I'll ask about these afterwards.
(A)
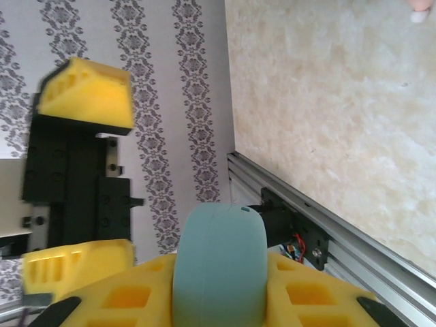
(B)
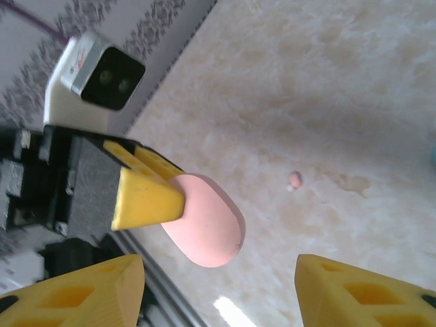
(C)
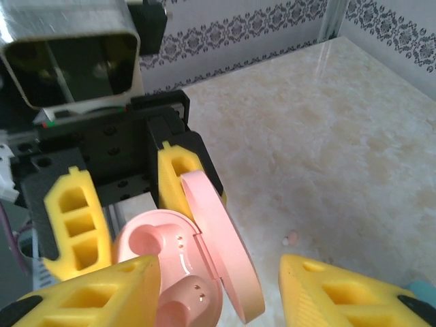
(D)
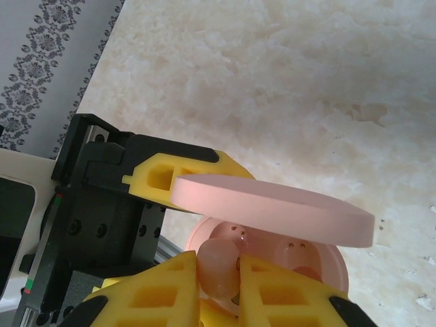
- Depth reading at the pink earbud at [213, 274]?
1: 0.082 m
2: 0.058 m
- 1
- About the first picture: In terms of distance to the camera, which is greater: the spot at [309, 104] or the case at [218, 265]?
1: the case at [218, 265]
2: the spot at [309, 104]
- 2
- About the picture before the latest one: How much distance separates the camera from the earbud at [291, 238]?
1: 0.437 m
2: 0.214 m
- 1
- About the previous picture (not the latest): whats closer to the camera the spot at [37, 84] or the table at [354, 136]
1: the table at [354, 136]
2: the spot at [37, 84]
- 2
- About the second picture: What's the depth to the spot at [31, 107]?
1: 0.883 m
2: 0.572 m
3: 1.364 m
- 2
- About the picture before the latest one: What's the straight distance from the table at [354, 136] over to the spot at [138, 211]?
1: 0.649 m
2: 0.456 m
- 2
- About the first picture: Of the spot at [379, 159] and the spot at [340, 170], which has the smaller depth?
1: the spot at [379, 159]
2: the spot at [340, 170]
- 1
